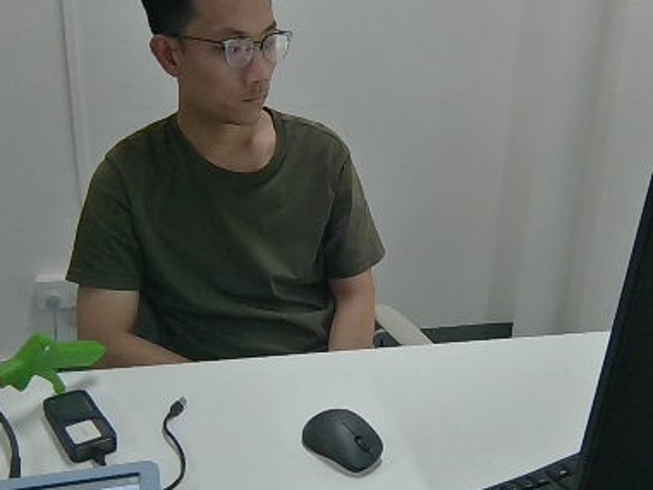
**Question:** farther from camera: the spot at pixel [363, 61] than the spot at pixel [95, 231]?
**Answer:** yes

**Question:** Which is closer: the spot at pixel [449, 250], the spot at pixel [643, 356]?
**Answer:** spot at pixel [643, 356]

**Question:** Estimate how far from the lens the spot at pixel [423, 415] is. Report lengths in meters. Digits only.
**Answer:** 1.00

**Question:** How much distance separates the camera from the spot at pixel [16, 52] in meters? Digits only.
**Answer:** 2.11

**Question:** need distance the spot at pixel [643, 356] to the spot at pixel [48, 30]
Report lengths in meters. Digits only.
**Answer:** 1.93

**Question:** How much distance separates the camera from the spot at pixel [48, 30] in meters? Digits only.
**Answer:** 2.11

